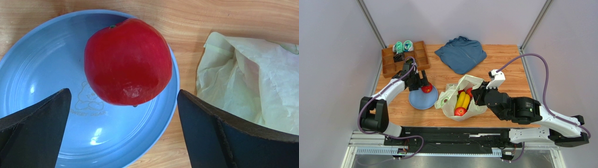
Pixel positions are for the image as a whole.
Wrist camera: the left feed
Measured side to side, is the red apple seen at (127,61) larger than 3 centimetres?
Yes

